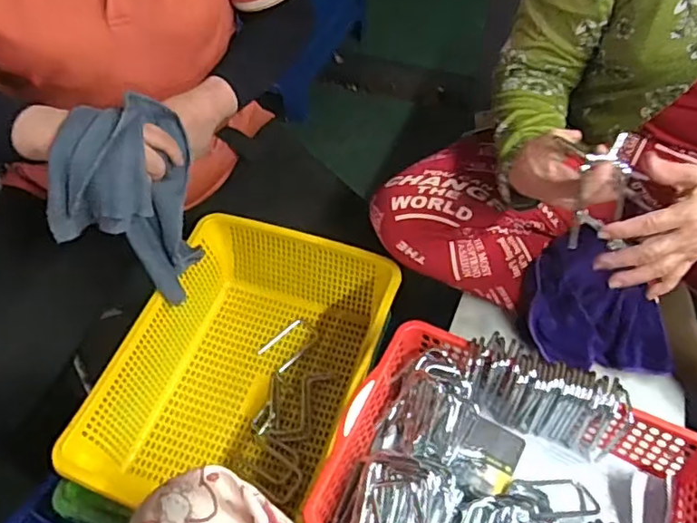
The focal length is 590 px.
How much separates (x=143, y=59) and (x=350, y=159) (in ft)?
3.624

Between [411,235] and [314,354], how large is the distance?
249 millimetres

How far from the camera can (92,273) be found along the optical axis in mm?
936

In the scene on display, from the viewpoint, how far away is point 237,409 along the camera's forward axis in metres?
0.824

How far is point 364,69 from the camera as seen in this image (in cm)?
221.9

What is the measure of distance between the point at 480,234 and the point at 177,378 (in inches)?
18.36

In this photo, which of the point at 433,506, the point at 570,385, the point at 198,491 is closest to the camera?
the point at 198,491

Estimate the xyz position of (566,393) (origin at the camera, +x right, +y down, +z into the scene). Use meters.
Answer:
(0.234, 0.142, 0.625)

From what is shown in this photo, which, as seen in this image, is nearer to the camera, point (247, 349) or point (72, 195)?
point (72, 195)

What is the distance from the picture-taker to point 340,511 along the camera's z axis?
624mm

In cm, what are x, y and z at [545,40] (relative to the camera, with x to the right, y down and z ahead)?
(24.2, -27.3, 71.1)

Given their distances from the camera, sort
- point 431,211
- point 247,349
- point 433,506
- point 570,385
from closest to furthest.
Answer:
point 433,506
point 570,385
point 431,211
point 247,349

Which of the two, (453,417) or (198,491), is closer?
(198,491)

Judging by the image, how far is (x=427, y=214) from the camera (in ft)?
2.387

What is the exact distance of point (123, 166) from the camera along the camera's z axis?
633mm

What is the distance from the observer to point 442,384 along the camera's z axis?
0.658 m

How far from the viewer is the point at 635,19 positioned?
0.646m

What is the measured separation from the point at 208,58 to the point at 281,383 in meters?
0.456

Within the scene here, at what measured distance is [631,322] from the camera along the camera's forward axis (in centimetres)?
73.8

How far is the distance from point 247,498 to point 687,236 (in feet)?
1.525

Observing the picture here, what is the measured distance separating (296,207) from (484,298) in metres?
0.330

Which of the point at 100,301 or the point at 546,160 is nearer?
the point at 546,160

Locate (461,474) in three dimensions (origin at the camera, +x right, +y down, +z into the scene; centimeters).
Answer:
(12.5, 23.5, 65.1)
